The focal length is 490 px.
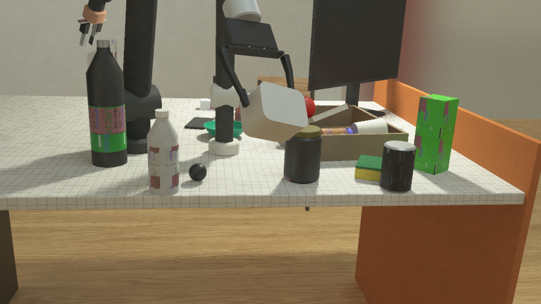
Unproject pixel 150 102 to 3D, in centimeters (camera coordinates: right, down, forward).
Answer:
(-33.1, -13.7, 133.9)

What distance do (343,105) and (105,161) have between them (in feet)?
2.302

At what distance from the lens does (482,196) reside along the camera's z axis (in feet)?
3.816

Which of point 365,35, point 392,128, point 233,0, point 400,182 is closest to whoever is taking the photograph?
point 233,0

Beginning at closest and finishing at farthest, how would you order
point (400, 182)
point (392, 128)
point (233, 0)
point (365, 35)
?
point (233, 0) < point (400, 182) < point (392, 128) < point (365, 35)

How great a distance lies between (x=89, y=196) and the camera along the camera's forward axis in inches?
41.19

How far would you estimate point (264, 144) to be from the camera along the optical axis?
148.9 centimetres

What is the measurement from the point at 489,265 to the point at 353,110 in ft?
2.254

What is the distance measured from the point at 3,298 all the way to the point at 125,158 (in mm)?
1353

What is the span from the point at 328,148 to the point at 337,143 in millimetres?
29

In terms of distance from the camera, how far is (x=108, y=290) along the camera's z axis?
2.334 metres

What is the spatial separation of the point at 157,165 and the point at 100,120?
25.2cm

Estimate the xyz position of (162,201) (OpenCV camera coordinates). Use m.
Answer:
(-0.236, 0.109, 1.069)

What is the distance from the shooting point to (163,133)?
103.1 cm

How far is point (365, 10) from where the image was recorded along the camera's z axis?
1.837m

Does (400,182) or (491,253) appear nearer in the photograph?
(400,182)

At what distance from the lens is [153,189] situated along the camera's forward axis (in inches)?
41.96

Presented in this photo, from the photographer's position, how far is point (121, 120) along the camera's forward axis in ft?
3.996

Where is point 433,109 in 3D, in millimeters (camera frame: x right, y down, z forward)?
(418, -109, 1246)

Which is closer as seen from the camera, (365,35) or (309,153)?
(309,153)

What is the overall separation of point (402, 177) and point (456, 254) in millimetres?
528

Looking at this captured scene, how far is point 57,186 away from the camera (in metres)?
1.096
